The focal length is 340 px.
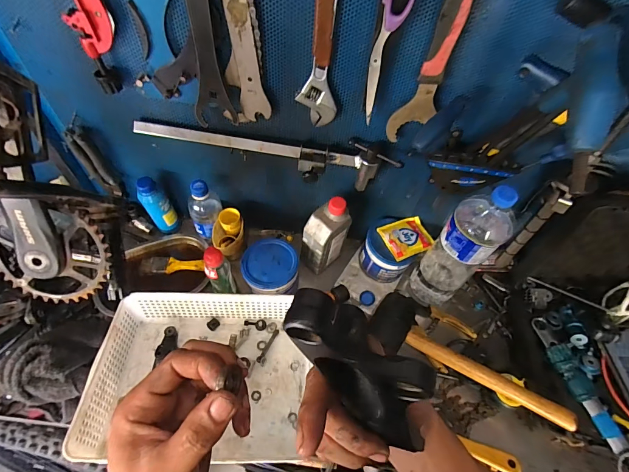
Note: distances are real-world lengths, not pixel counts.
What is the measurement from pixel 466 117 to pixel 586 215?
0.780ft

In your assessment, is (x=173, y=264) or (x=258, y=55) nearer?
(x=258, y=55)

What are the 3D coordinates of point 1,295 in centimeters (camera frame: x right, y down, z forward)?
(-56.3, 10.7, 61.1)

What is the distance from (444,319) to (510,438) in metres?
0.214

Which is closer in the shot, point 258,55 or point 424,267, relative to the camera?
point 258,55

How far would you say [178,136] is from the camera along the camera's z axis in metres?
0.554

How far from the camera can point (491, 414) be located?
1.901 ft

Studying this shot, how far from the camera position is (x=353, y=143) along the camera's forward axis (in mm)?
551

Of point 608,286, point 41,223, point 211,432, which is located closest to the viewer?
point 211,432

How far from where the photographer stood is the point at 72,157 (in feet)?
2.115

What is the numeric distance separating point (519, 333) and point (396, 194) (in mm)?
345

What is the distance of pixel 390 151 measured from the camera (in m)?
0.559

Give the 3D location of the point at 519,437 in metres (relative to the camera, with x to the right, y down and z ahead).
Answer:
(0.343, 0.337, 0.567)

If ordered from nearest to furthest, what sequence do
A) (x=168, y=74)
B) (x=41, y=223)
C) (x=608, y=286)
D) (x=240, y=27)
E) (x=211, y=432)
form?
(x=211, y=432)
(x=41, y=223)
(x=240, y=27)
(x=168, y=74)
(x=608, y=286)

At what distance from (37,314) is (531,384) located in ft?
2.763

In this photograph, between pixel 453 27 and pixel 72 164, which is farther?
pixel 72 164

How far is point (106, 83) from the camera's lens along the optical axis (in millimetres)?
480

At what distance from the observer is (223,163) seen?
25.55 inches

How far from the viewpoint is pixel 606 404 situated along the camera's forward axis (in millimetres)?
538

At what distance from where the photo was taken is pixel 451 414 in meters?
0.572

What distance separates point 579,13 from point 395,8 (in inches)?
7.25

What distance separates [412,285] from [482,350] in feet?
0.566

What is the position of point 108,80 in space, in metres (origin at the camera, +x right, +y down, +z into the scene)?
(-0.291, -0.220, 0.481)
